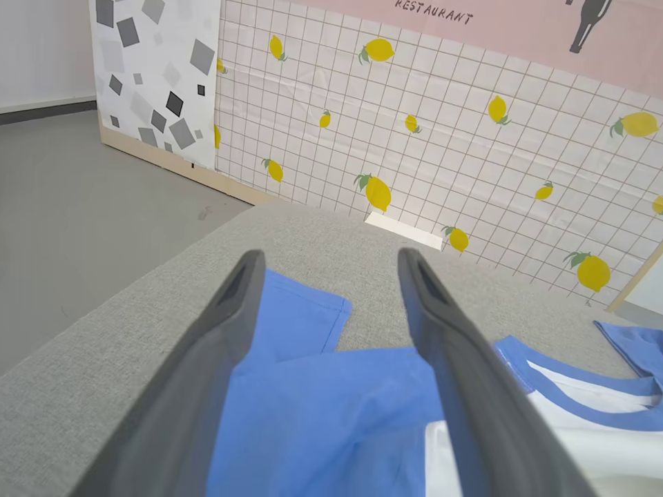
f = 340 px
[request] does the spot at pixel (314, 52) exceed 47 cm in distance from the camera
(Y/N)
[reply] Y.
[request] distance camera the spot at pixel (85, 417)
Tell me briefly.
[reply] The spot at pixel (85, 417) sits about 20.0 cm away.
[request] please estimate depth for the spot at pixel (177, 316)
Tell me briefly.
[reply] Close to 27.7 cm.
[request] i need the depth for the spot at pixel (340, 270)
Tell me briefly.
[reply] Estimated at 37.3 cm.
